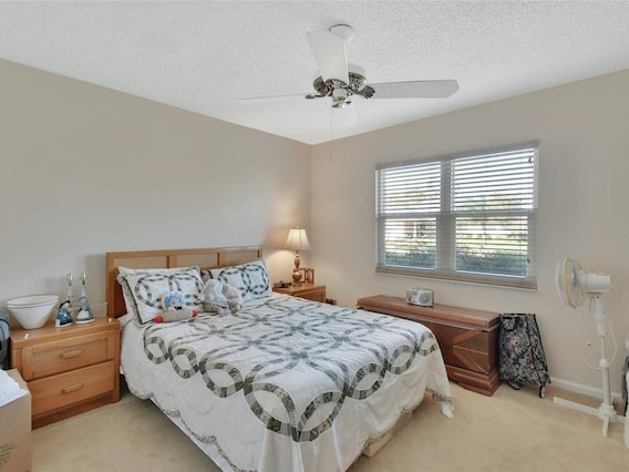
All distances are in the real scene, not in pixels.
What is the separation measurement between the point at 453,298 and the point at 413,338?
1.28 meters

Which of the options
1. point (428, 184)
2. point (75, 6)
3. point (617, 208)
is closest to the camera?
point (75, 6)

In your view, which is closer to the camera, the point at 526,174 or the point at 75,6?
the point at 75,6

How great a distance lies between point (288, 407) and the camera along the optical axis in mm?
1379

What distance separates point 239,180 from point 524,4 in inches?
114

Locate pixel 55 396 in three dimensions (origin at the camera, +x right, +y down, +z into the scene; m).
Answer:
(-1.74, 1.08, 2.17)

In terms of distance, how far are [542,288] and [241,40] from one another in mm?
3037

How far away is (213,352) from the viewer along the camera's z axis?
1.85 metres

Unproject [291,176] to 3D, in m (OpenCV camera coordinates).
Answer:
(-0.31, -0.79, 4.35)

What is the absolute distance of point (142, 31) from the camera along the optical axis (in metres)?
1.96

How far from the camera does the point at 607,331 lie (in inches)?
99.3

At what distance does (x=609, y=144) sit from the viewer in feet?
8.29

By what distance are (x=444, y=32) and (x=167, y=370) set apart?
265cm

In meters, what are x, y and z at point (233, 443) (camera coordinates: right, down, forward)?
(-0.38, 0.98, 1.53)

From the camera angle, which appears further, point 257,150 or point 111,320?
point 257,150

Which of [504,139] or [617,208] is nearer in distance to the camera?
[617,208]

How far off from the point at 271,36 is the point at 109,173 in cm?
185

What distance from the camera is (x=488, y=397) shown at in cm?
264

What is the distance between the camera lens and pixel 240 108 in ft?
10.5

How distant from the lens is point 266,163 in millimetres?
4041

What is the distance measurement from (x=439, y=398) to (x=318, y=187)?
9.78 ft

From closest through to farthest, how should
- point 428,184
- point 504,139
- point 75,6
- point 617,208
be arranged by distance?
point 75,6, point 617,208, point 504,139, point 428,184

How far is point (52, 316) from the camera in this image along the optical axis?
8.22 feet
